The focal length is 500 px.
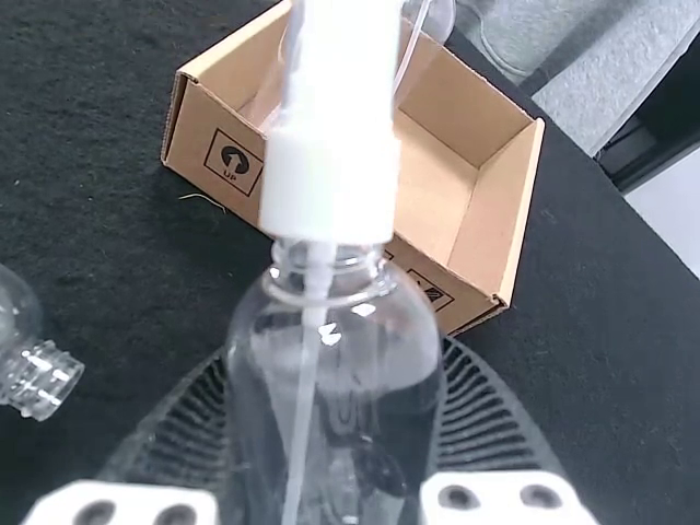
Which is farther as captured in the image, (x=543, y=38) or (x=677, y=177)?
(x=677, y=177)

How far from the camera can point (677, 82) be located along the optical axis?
2.880ft

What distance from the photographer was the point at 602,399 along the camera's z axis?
0.883 feet

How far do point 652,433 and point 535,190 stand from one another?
16.1 cm

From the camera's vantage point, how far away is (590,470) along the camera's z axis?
0.241 m

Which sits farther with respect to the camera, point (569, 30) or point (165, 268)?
point (569, 30)

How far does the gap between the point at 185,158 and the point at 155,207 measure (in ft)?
0.078

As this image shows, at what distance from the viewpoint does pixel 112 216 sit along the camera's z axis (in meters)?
0.196

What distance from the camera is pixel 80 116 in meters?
0.211

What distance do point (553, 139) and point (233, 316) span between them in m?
0.302

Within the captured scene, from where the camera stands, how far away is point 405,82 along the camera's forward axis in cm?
24.2

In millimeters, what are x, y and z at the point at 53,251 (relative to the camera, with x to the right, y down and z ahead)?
(-104, -2, 180)

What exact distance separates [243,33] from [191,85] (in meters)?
0.039

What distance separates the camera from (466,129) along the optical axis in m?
0.306

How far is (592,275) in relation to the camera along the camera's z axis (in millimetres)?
321

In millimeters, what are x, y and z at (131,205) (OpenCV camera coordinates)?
(-86, -21, 202)

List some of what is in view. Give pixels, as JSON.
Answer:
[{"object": "capped bottle", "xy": [333, 362]}]

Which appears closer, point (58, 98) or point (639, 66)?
point (58, 98)
